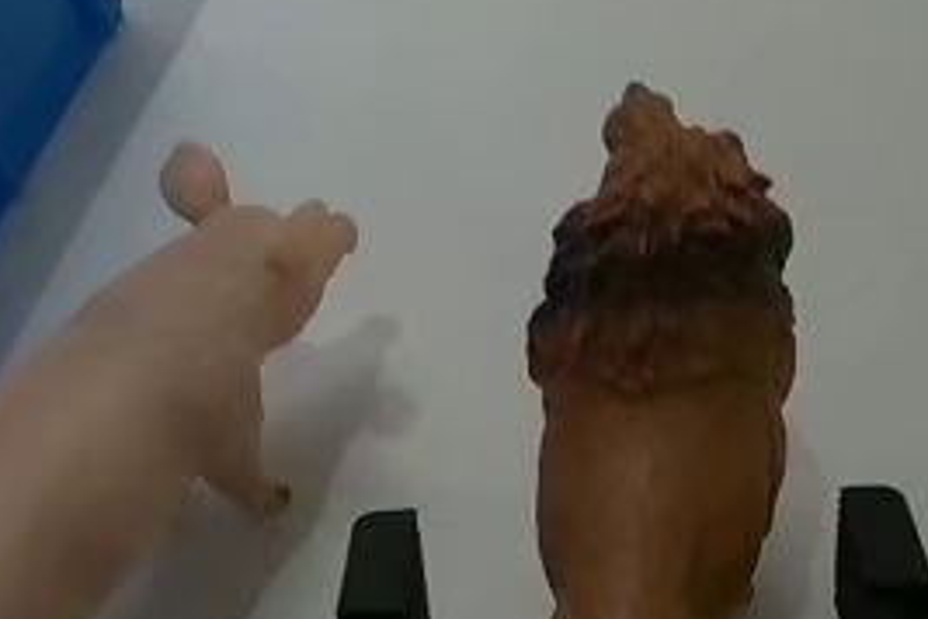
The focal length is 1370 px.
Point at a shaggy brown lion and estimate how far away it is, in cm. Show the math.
Position in the image: (662, 408)
Edge pixels: (540, 455), (783, 462)
Size in the image = sqrt((783 - 540)^2 + (462 - 455)^2) = 243 px
Actual size ≈ 2.9 cm
Depth = focal length * actual size / size in the image = 1370 * 2.9 / 243 = 16.3 cm
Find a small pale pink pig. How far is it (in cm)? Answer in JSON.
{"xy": [95, 464], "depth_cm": 17.0}
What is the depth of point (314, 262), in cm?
20.3
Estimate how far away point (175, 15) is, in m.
0.31
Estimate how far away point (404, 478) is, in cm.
22.4
